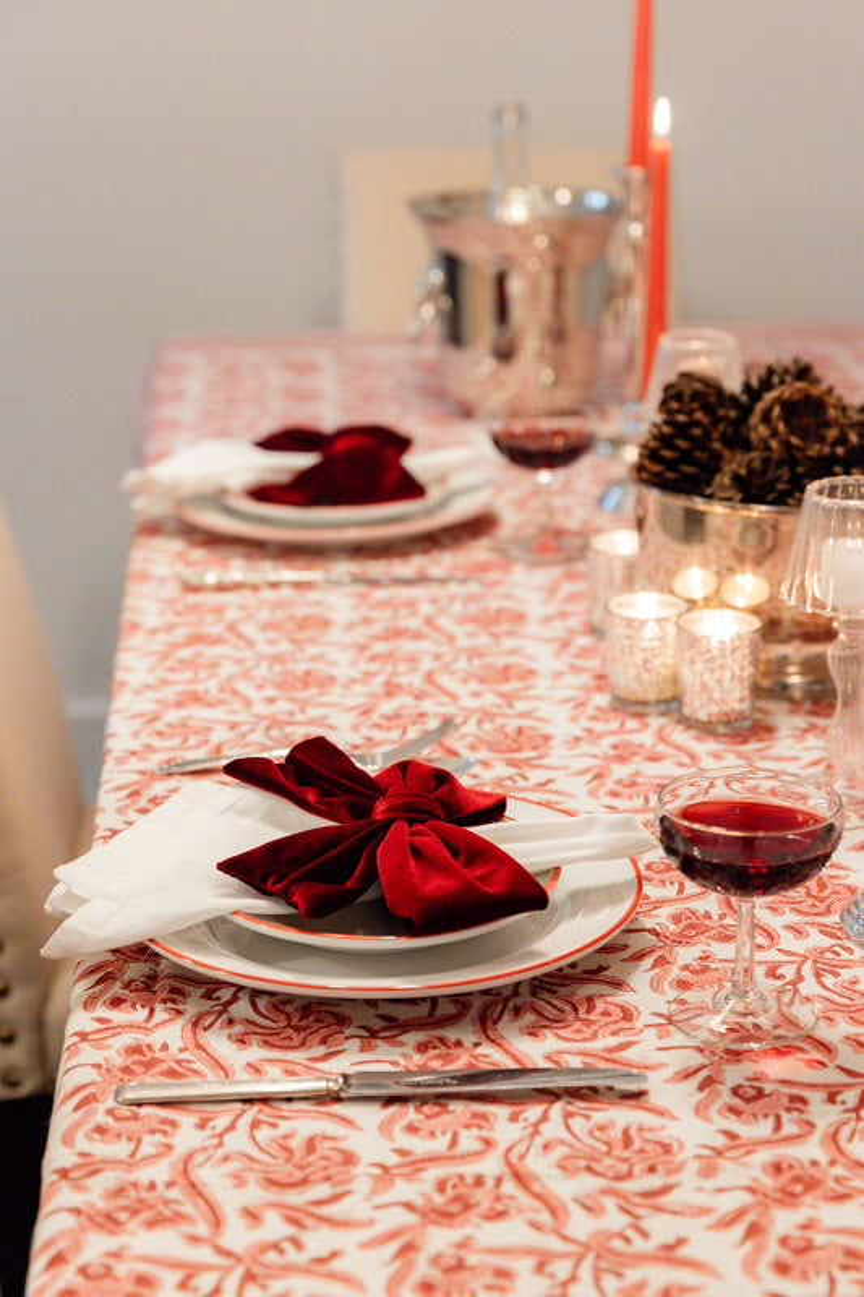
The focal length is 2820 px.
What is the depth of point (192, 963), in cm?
139.3
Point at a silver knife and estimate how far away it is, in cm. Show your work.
Location: (386, 1087)
Endpoints: (114, 1096), (644, 1077)
Span in pixels = √((644 - 114)² + (1096 - 1077)²) = 530 px
Physical span ≈ 24.6 cm
Depth = focal length × physical span / span in pixels = 2820 × 24.6 / 530 = 130.9 cm
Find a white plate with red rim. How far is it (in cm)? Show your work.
Location: (427, 967)
Endpoints: (159, 952), (636, 908)
Span in pixels = √((636 - 159)² + (952 - 908)²) = 479 px
Physical span ≈ 23.9 cm
Depth = focal length × physical span / span in pixels = 2820 × 23.9 / 479 = 140.7 cm
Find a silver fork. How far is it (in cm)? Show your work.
Location: (357, 756)
Endpoints: (156, 772), (454, 727)
Span in pixels = √((454 - 156)² + (772 - 727)²) = 301 px
Physical span ≈ 18.5 cm
Depth = focal length × physical span / span in pixels = 2820 × 18.5 / 301 = 173.3 cm
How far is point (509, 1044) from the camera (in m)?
1.358
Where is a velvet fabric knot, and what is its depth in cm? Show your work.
Location: (383, 843)
Endpoints: (227, 772), (545, 889)
Span in pixels = √((545 - 227)² + (889 - 772)²) = 339 px
Physical span ≈ 17.1 cm
Depth = focal length × physical span / span in pixels = 2820 × 17.1 / 339 = 142.2 cm
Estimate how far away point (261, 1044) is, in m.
1.361
